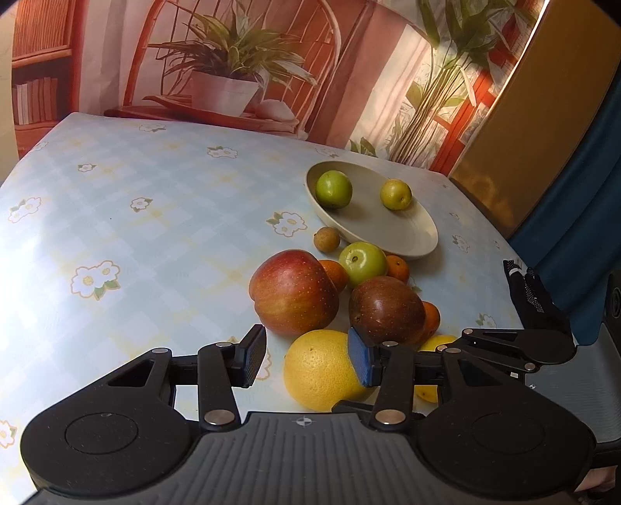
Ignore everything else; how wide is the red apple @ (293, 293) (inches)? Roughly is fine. 3 in.
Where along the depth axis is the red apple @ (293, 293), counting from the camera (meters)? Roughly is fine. 0.20 m.
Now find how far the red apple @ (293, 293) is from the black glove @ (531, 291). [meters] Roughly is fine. 0.46 m.
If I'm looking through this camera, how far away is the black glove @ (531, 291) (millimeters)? 399 mm.
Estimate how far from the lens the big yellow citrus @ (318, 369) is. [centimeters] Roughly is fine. 17 cm.
